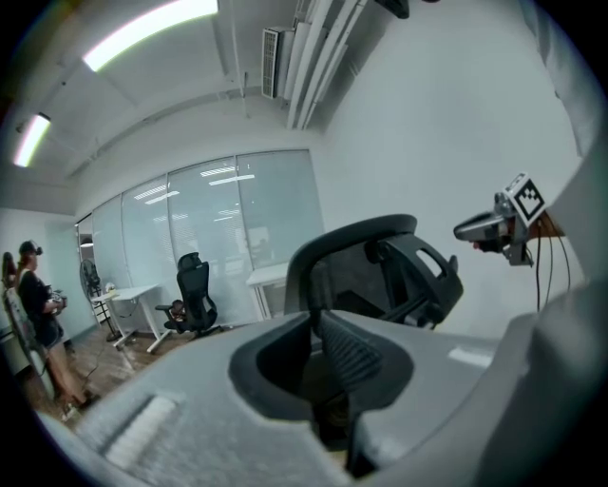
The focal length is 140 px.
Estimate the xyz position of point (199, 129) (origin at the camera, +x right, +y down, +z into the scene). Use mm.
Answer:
(-1621, -1672, 1471)

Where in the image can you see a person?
(38, 305)

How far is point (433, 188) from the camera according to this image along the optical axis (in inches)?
28.03

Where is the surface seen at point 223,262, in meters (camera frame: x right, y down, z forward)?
(-1.105, 0.261, 1.691)

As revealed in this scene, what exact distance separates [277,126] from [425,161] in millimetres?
1981

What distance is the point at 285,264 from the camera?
1774mm

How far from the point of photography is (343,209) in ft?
6.074

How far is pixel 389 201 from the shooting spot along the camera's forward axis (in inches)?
43.94

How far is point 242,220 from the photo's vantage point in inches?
68.05

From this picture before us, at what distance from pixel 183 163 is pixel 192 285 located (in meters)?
1.679

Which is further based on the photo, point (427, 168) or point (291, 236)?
point (291, 236)

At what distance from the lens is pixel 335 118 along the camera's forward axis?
59.21 inches

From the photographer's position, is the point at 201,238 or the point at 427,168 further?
the point at 201,238

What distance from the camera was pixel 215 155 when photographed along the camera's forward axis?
61.92 inches

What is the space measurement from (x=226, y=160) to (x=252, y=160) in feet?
1.174

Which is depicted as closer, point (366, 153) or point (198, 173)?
point (366, 153)

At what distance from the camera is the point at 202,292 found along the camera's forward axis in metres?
1.282

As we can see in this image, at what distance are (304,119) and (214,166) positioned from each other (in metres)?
1.393
